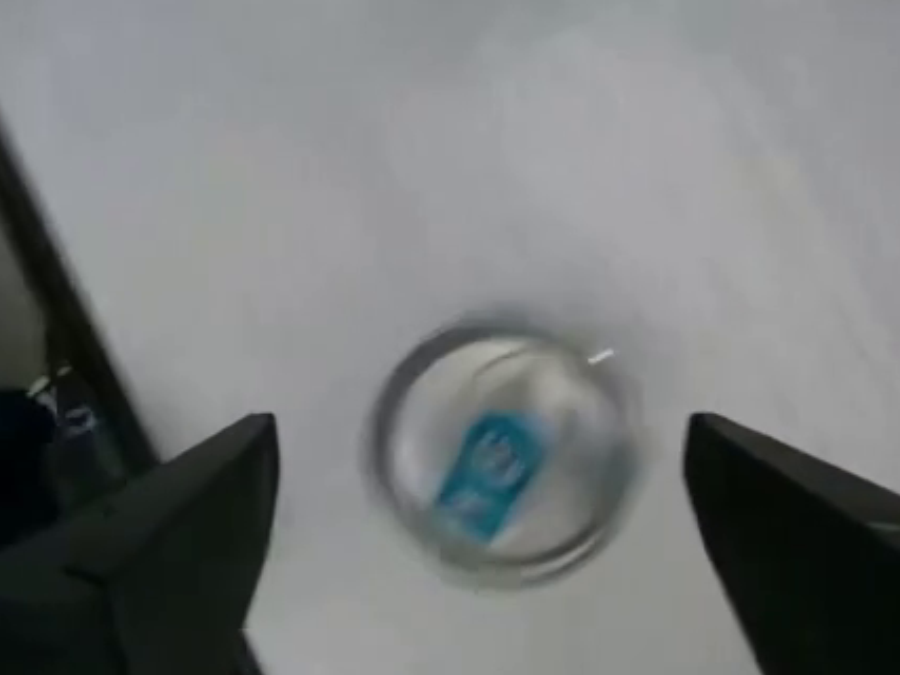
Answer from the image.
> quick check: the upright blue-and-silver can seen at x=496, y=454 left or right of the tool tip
I'm going with right.
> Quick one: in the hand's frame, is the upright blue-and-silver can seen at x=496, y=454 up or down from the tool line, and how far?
It's 8.4cm down in the gripper's frame.
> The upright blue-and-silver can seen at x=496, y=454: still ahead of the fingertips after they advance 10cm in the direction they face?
yes
